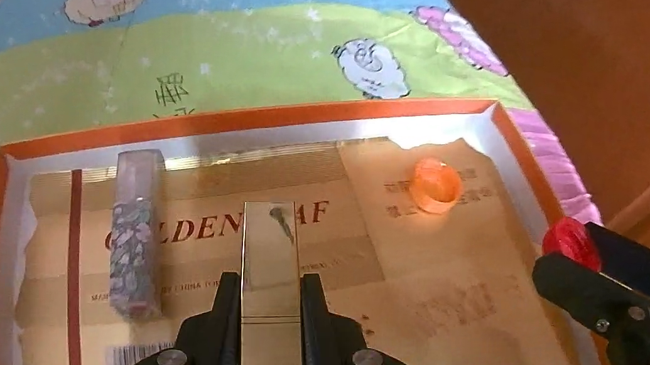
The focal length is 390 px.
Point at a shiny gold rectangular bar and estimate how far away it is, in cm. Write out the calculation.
Location: (271, 257)
Endpoints: (241, 286), (299, 286)
Size in pixels = 299 - 241 = 58 px
Actual size ≈ 1.7 cm
Depth = focal length * actual size / size in pixels = 390 * 1.7 / 58 = 11.4 cm
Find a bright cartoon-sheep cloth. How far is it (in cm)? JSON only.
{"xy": [218, 31], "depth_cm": 28.2}
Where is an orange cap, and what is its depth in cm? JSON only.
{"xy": [436, 186], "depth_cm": 20.3}
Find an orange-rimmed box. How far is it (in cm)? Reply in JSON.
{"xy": [255, 122], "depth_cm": 19.8}
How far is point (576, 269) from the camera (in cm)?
10.5
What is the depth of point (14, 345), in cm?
14.1
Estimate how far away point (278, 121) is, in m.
0.201
